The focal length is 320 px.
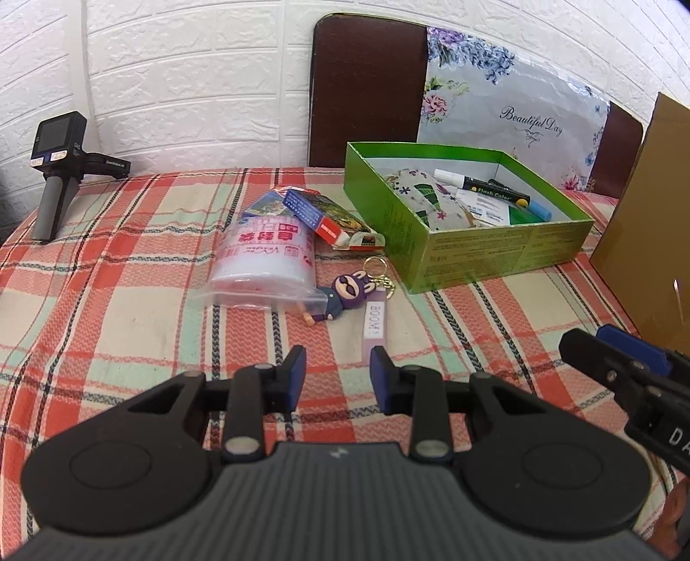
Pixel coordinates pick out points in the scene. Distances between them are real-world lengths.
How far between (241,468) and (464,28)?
1.937 ft

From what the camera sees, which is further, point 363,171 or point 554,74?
point 554,74

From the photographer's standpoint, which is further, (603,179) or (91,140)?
(603,179)

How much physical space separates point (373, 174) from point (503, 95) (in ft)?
1.124

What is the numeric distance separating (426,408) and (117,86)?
1.869ft

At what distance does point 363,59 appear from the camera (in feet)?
1.282

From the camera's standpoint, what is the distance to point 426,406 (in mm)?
78

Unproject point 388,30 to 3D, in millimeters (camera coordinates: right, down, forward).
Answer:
(75, -360, 362)

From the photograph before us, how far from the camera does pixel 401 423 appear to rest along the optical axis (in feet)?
0.646

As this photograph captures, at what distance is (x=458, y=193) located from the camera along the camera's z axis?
0.382m

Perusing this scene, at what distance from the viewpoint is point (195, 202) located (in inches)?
14.92

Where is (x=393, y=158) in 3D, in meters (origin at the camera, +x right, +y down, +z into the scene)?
(0.077, -0.164, 0.415)

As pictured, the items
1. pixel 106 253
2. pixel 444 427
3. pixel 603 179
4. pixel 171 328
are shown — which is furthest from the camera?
pixel 603 179

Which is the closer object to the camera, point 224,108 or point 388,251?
point 388,251

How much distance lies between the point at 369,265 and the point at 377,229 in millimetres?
51

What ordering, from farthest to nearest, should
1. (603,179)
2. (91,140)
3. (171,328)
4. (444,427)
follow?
(603,179), (91,140), (171,328), (444,427)

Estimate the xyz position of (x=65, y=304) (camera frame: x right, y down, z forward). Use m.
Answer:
(-0.271, 0.026, 0.236)

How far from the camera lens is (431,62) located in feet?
1.282

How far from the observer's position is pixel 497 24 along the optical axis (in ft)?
1.195

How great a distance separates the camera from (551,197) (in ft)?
1.238

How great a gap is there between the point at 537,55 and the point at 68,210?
835 mm

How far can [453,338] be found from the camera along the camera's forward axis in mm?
253

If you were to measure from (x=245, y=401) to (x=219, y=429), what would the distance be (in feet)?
0.432
